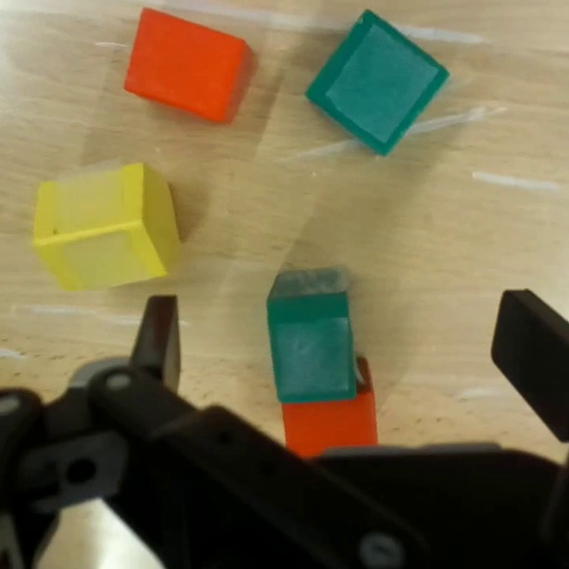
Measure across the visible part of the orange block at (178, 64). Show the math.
Actual size ≈ 4.3 cm
Endpoints: (131, 48), (246, 87)
Size in pixels = √((246 - 131)² + (87 - 48)²) = 121 px
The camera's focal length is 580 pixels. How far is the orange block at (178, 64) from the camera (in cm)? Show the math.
Distance from the camera = focal length · actual size / size in pixels = 580 · 4.3 / 121 = 20.6 cm
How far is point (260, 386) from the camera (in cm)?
24.8
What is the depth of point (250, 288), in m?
0.24
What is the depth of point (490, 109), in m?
0.22
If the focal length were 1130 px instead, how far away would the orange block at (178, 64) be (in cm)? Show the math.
Distance from the camera = focal length · actual size / size in pixels = 1130 · 4.3 / 121 = 40.2 cm
